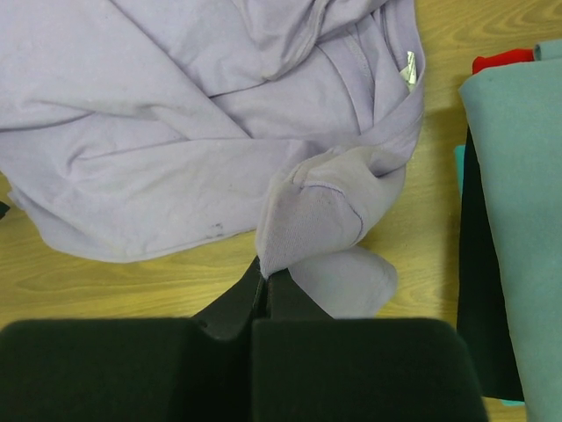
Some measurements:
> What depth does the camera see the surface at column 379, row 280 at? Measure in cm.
21.2 cm
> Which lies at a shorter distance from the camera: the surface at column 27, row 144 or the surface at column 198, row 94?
the surface at column 198, row 94
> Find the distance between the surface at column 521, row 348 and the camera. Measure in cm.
21.2 cm
